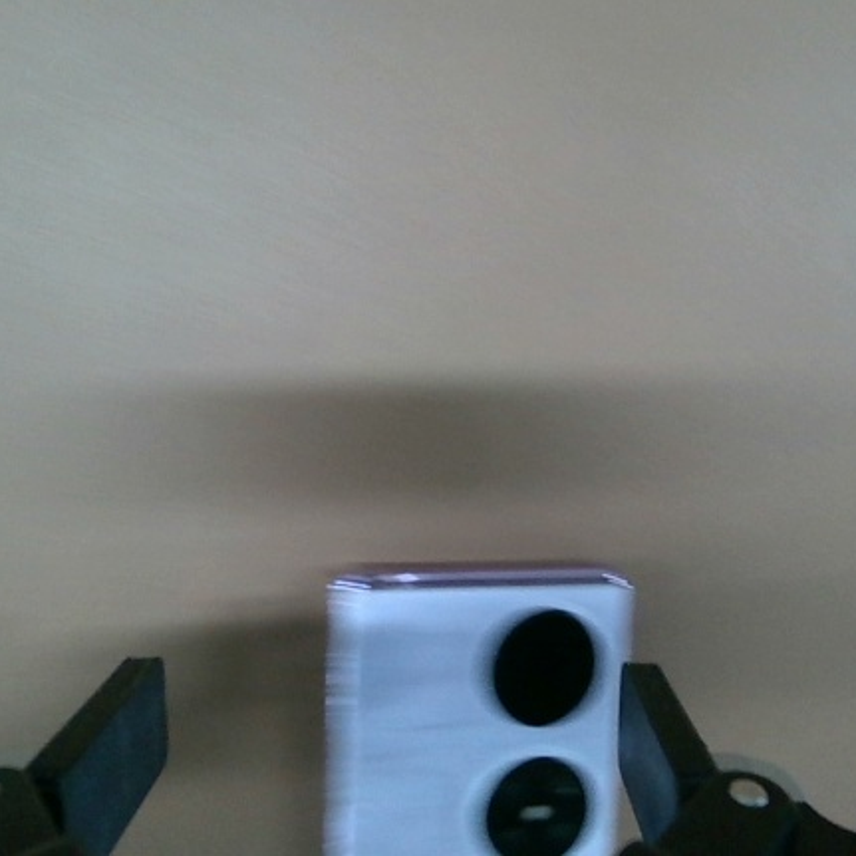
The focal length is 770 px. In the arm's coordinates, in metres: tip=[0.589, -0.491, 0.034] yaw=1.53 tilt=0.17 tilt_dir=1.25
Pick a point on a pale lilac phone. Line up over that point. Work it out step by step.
Pale lilac phone: at (479, 706)
Spot straight below the gripper: (388, 648)
Error right in the image ~ 0.021 m
Error up in the image ~ -0.016 m
Image right, in the arm's axes = (cos(yaw), sin(yaw)) = (cos(1.53), sin(1.53)) = (0.041, 0.999)
Image up, in the arm's axes = (-sin(yaw), cos(yaw)) = (-0.999, 0.041)
Move = error right * image right + error up * image up = 0.021 * (0.041, 0.999) + (-0.016) * (-0.999, 0.041) = (0.017, 0.020) m
Goal = tip + move = (0.589, -0.491) + (0.017, 0.020) = (0.606, -0.471) m
Length of the move = sqrt(0.017**2 + 0.020**2) = 0.026 m
Lined up to begin with (within 0.02 m)? 0.026 >= 0.02, so no
